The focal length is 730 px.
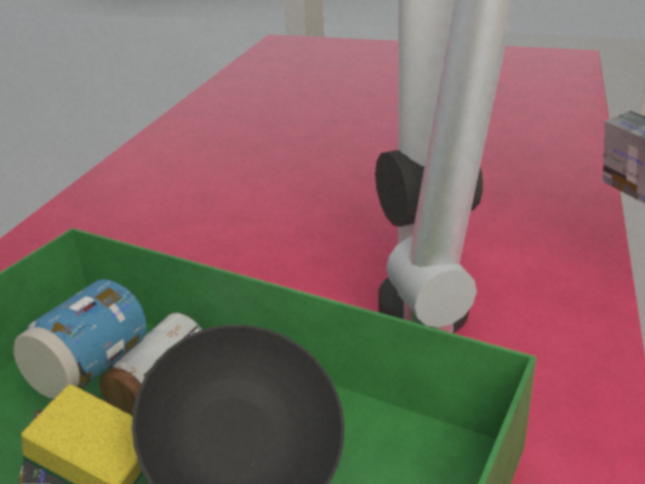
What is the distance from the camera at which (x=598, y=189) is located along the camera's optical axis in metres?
1.244

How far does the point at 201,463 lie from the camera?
63.2cm

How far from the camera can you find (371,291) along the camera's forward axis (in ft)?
3.312

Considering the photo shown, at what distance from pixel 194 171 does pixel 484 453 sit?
2.669 ft

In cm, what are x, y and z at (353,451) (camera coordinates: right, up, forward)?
(3.2, -21.6, 76.1)

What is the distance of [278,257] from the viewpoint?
1.094m

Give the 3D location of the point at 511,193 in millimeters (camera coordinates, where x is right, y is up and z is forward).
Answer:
(325, 84, 1244)

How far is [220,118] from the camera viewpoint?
5.245ft

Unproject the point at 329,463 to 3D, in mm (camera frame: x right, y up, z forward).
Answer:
(6, -186, 622)

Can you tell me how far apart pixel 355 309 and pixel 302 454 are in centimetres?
17.9

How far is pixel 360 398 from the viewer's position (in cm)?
82.7

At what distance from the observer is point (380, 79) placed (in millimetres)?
1791

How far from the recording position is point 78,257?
966 mm

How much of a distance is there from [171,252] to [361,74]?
90.0 cm

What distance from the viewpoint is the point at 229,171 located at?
1.360 m
